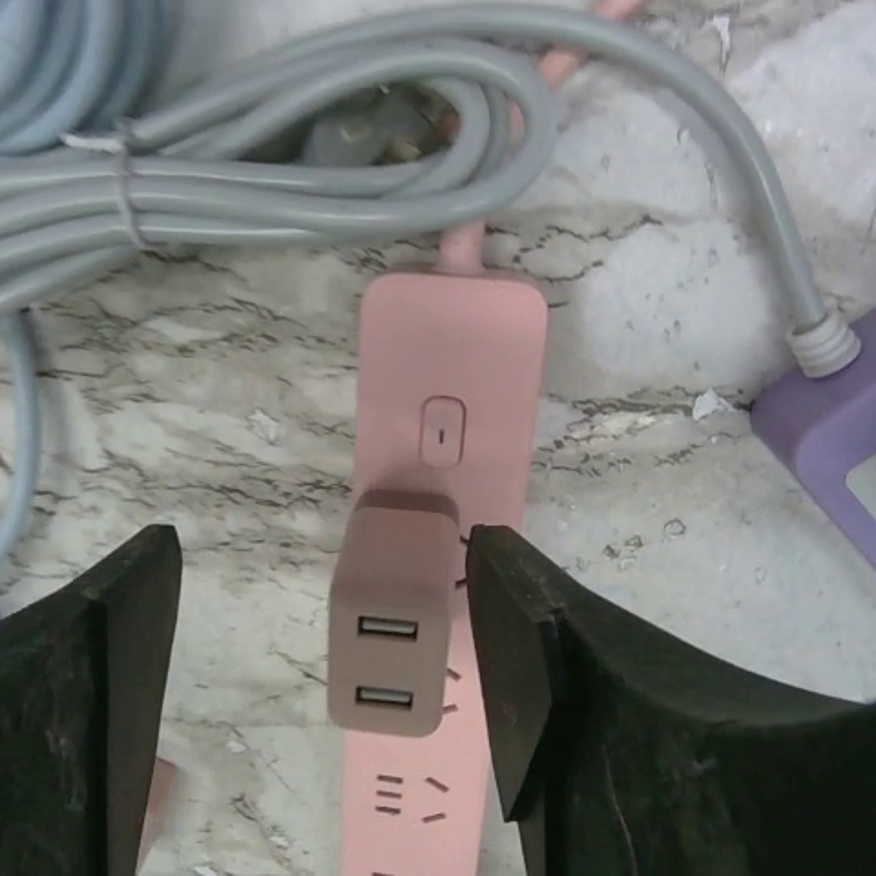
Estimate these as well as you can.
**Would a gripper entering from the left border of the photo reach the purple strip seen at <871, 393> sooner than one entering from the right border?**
no

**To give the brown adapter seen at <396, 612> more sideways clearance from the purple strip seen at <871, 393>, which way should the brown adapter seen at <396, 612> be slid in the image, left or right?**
left

